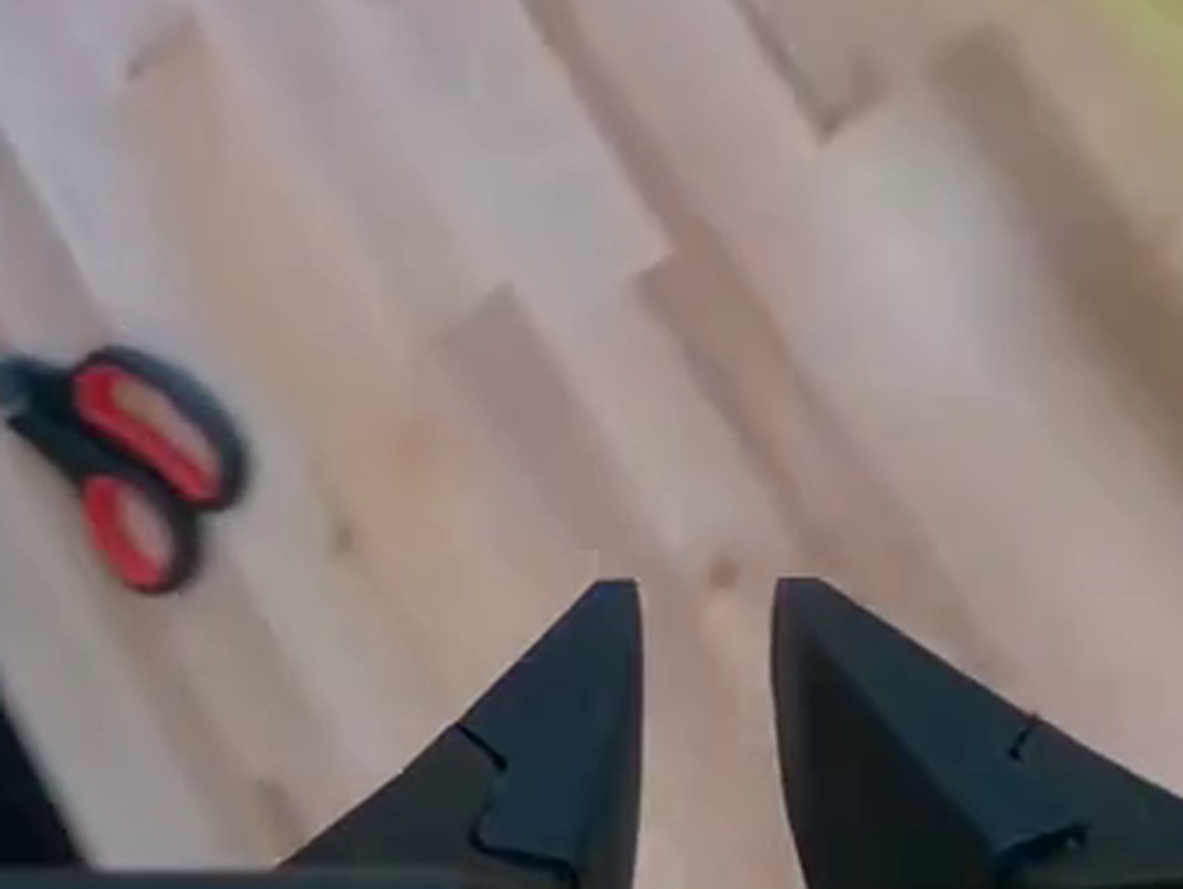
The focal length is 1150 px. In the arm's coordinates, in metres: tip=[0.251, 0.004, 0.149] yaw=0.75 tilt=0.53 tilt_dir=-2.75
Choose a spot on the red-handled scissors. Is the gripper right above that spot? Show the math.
Red-handled scissors: pixel (117, 414)
Going straight down, the gripper lands at: (1023, 416)
Gap right in the image ≈ -0.270 m
Gap up in the image ≈ -0.019 m
Image right, in the arm's axes = (cos(yaw), sin(yaw)) = (cos(0.75), sin(0.75)) = (0.732, 0.682)
Image up, in the arm's axes = (-sin(yaw), cos(yaw)) = (-0.682, 0.732)
Move = gap right × image right + gap up × image up = -0.270 × (0.732, 0.682) + (-0.019) × (-0.682, 0.732) = (-0.185, -0.198) m
Goal = tip + move = (0.251, 0.004) + (-0.185, -0.198) = (0.066, -0.194) m
Length of the move = √((-0.185)² + (-0.198)²) = 0.271 m
Lined up (within 0.02 m)? 0.271 ≥ 0.02, so no
